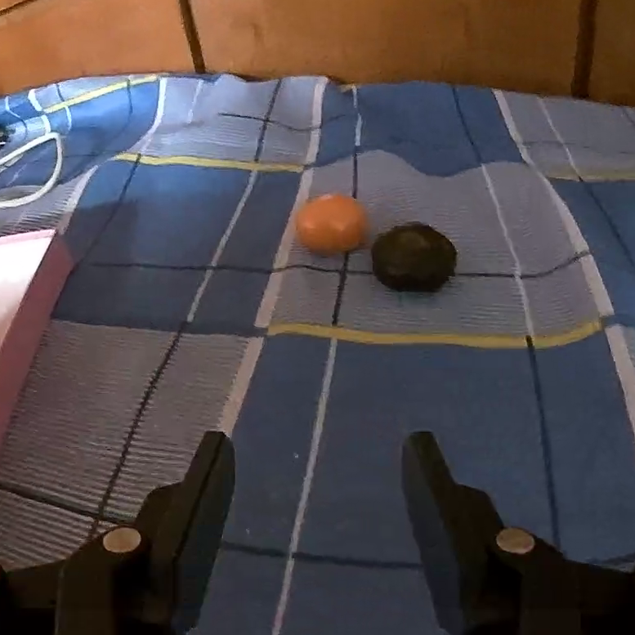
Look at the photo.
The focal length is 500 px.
Want the pink-rimmed tray @ (2, 288) farther from the image centre? Push it from which side, left or right? right
Is a right pan the correct fix for the pink-rimmed tray @ (2, 288) being off-centre? no
